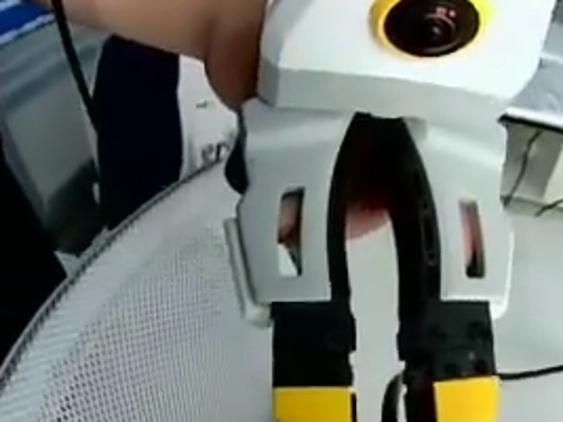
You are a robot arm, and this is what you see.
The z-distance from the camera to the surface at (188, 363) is 263 millimeters.
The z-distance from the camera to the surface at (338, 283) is 116 millimeters.
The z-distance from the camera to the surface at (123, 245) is 245 millimeters.
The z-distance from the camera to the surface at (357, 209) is 161 millimeters.
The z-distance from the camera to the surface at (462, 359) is 107 millimeters.
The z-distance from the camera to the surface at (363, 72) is 111 millimeters.
